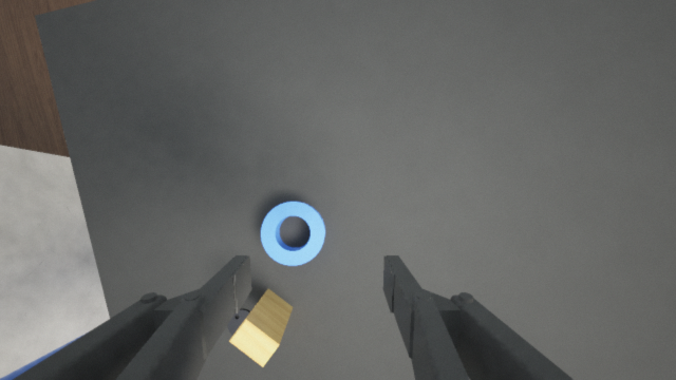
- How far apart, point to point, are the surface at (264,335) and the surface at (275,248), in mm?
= 71
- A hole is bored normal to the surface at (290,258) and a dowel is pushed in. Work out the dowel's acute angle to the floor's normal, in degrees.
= 0
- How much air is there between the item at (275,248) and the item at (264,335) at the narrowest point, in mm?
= 31
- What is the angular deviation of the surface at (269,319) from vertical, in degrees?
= 0
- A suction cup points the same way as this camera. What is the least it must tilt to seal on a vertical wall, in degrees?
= 87
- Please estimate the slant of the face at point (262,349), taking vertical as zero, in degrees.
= 90
